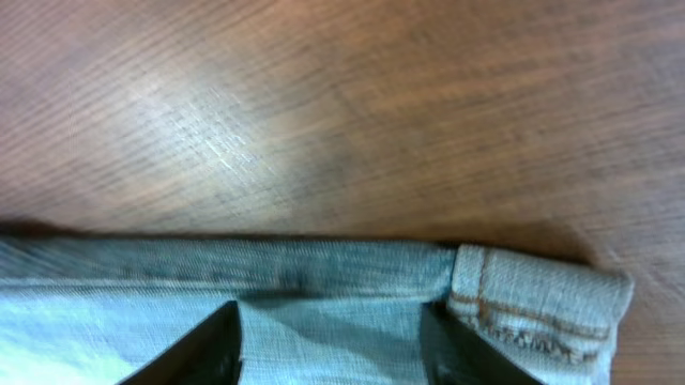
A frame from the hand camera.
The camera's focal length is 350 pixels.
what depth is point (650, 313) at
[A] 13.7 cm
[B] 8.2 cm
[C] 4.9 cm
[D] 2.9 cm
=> B
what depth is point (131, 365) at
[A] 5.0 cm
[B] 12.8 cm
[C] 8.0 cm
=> B
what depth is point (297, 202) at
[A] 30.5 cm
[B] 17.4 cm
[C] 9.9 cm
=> C
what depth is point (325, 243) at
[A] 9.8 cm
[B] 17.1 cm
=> A
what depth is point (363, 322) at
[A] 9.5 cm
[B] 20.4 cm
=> A
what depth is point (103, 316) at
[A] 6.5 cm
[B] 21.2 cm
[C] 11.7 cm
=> C
